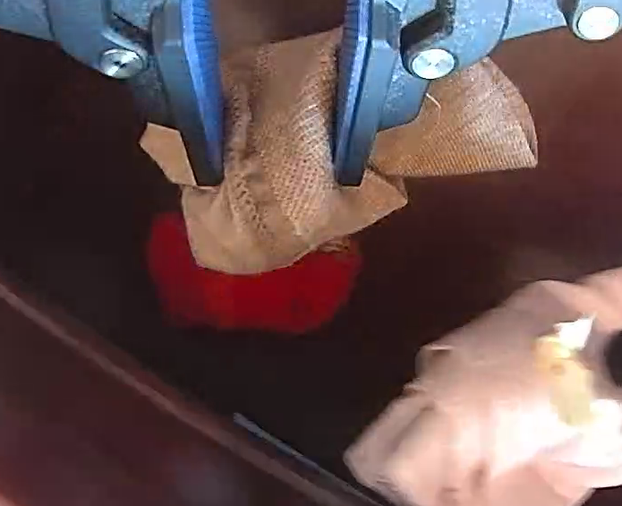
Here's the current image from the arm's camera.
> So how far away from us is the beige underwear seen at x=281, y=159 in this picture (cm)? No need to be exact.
The z-distance from the camera to the beige underwear seen at x=281, y=159 is 11 centimetres.
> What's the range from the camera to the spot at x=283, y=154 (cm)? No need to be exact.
The scene depth at the spot at x=283, y=154 is 11 centimetres.
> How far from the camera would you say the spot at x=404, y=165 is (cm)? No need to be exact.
The spot at x=404, y=165 sits 12 centimetres from the camera.
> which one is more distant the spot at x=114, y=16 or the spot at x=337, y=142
In this photo, of the spot at x=114, y=16 and the spot at x=337, y=142, the more distant one is the spot at x=337, y=142.
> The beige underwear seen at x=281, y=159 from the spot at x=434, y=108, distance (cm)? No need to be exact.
In the real scene, the beige underwear seen at x=281, y=159 and the spot at x=434, y=108 are separated by 4 centimetres, point to point.
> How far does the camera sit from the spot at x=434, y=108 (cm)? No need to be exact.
The z-distance from the camera to the spot at x=434, y=108 is 11 centimetres.
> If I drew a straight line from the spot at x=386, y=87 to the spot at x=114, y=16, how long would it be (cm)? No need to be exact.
The distance from the spot at x=386, y=87 to the spot at x=114, y=16 is 4 centimetres.
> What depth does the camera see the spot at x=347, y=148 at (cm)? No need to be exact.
The distance from the camera to the spot at x=347, y=148 is 10 centimetres.
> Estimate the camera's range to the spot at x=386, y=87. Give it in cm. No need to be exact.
The range from the camera to the spot at x=386, y=87 is 8 centimetres.
